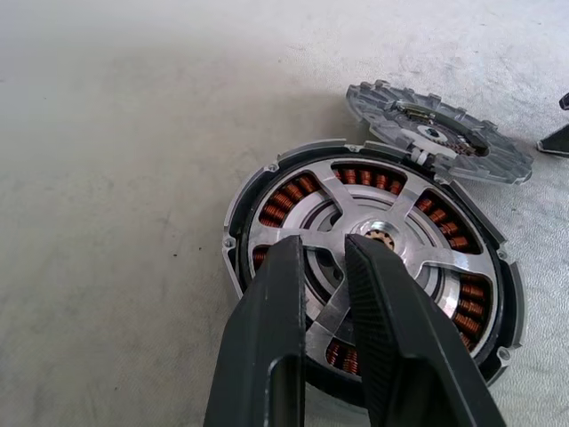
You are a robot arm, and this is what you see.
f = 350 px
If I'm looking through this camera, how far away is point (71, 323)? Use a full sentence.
Point (71, 323) is at a depth of 10.7 centimetres.
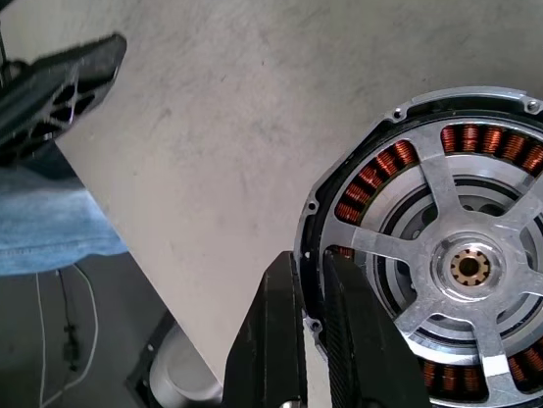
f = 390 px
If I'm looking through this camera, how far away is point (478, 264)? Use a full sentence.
Point (478, 264) is at a depth of 9.2 centimetres.
